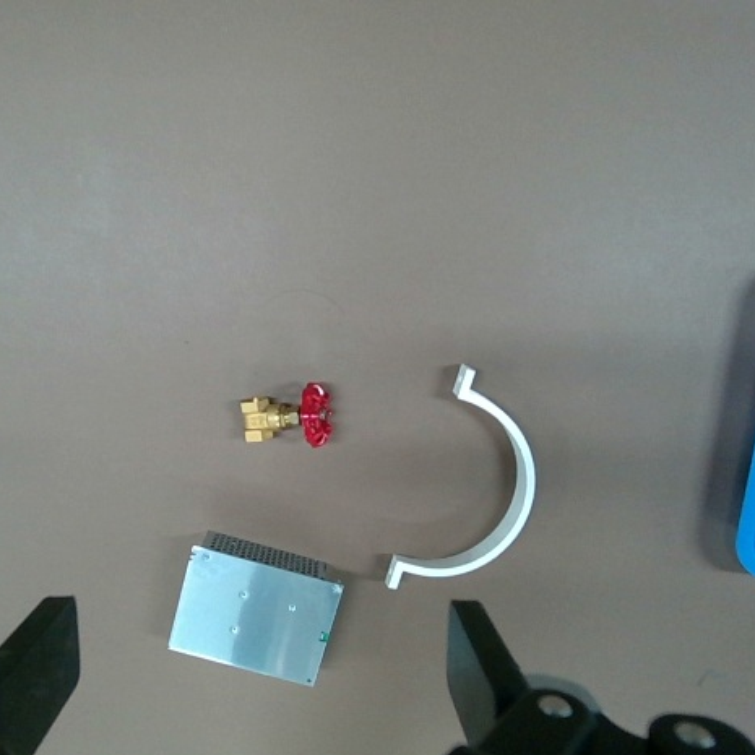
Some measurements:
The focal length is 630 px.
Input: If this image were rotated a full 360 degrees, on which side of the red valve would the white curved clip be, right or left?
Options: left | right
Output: right
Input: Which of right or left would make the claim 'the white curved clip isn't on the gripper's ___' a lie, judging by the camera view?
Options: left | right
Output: right
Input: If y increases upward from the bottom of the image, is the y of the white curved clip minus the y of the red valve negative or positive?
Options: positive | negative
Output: negative
